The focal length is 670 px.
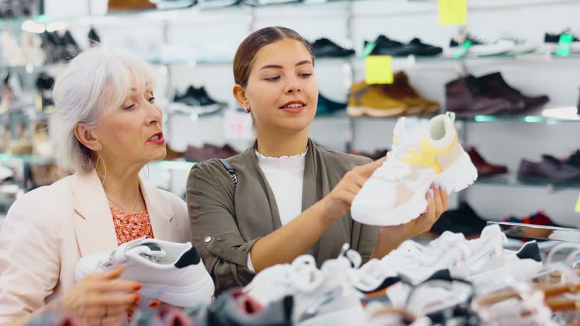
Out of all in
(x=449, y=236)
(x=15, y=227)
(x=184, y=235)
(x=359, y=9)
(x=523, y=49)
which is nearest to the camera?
(x=449, y=236)

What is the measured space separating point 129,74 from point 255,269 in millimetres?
616

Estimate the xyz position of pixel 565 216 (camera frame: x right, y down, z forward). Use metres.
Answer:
(1.66, 0.33, 4.04)

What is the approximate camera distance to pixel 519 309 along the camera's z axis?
1.10 meters

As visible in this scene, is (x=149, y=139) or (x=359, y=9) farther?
(x=359, y=9)

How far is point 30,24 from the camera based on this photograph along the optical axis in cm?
604

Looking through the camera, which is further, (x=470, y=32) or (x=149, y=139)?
(x=470, y=32)

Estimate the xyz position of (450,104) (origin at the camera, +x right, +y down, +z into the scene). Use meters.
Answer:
(0.97, -0.35, 4.04)

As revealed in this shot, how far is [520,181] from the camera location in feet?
12.8

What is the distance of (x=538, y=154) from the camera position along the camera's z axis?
4.12m

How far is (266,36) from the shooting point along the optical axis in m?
1.75

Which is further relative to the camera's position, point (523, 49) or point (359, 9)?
point (359, 9)

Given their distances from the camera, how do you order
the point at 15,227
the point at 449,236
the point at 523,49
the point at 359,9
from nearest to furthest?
the point at 449,236, the point at 15,227, the point at 523,49, the point at 359,9

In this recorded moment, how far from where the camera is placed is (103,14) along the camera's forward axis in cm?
567

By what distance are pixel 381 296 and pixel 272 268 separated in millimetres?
227

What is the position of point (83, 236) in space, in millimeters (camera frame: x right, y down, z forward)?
(-517, 184, 1676)

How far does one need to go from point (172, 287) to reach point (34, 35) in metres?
5.38

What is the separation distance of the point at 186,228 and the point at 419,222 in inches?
28.6

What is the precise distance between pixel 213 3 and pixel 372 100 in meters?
1.44

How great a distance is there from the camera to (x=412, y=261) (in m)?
1.25

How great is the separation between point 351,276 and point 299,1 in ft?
11.9

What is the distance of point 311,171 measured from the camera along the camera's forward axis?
1.78m

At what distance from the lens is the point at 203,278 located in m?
1.38
